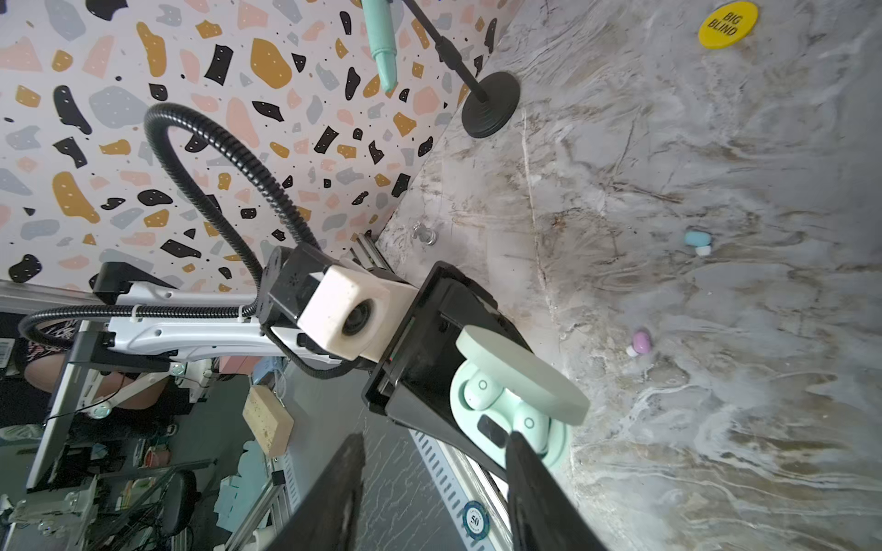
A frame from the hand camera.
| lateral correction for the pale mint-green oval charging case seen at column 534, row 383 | Right. |
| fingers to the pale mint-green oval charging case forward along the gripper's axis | 2.6 cm. |
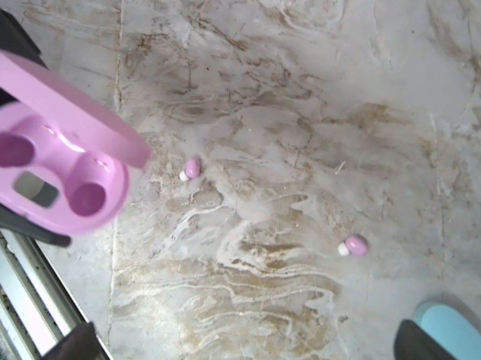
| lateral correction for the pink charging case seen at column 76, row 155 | Left. |
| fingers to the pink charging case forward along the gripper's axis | 4.9 cm. |
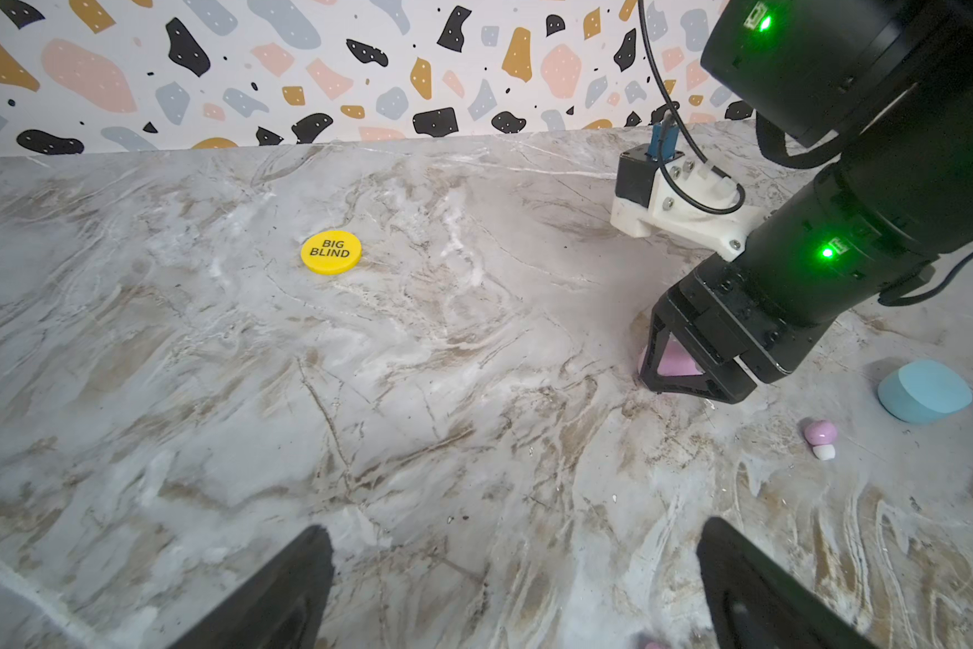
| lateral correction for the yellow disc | Left. |
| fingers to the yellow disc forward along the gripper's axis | 27.2 cm. |
